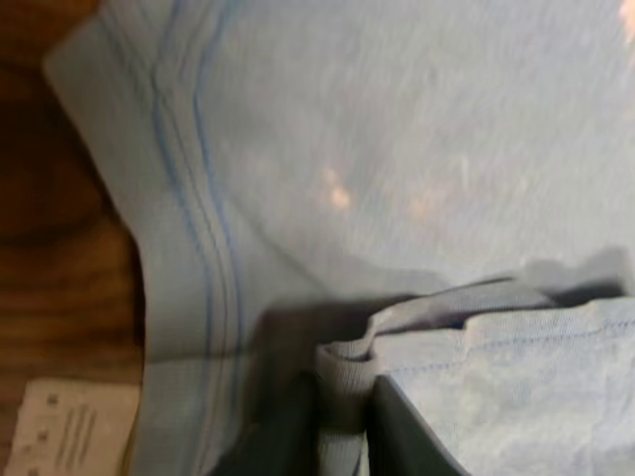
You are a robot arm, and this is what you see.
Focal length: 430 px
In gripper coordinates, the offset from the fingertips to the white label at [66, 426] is 0.063 m to the left, 0.009 m down and 0.002 m back.
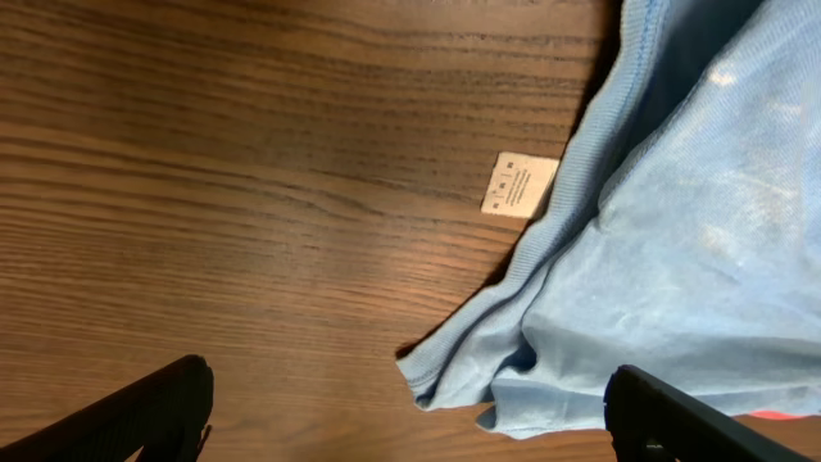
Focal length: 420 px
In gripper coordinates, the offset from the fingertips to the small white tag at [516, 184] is 0.041 m to the right, 0.018 m up and 0.082 m forward.
